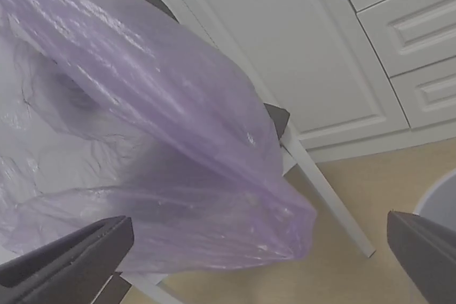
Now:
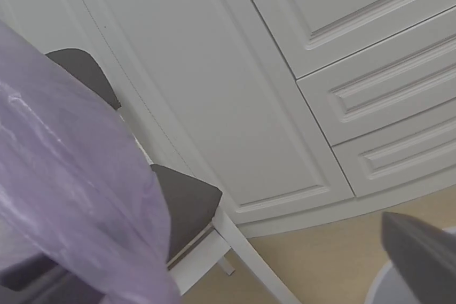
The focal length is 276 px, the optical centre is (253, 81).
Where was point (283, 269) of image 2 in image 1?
[340, 192]
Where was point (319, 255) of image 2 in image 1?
[373, 180]
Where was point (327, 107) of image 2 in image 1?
[386, 39]
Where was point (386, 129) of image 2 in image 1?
[443, 62]
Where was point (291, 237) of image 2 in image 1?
[348, 164]
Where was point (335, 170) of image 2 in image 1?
[392, 100]
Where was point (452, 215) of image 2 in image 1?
out of view
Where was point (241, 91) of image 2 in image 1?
[303, 24]
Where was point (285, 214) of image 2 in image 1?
[343, 141]
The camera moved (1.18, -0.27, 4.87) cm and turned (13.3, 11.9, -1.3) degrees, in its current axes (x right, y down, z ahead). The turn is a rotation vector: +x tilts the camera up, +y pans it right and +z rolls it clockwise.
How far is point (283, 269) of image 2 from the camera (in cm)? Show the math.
Same point in image 1: (340, 192)
Lens distortion: too large to triangulate
Estimated depth ≈ 67.2 cm
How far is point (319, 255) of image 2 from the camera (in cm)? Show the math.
Same point in image 1: (373, 180)
Lens distortion: too large to triangulate
Estimated depth ≈ 66.0 cm
